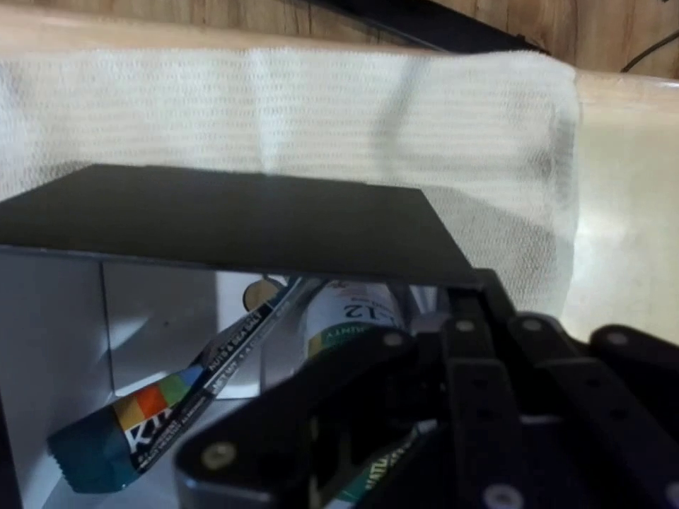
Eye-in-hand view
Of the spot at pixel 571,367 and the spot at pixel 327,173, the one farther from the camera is the spot at pixel 327,173.
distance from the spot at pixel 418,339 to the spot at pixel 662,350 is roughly 2 inches
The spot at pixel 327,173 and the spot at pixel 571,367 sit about 8 inches from each other.
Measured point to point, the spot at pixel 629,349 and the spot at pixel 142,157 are 9 inches apart.
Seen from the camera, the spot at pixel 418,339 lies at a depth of 5 inches.
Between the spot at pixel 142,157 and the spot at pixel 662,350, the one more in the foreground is the spot at pixel 662,350.
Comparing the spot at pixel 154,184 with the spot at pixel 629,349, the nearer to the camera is the spot at pixel 629,349.
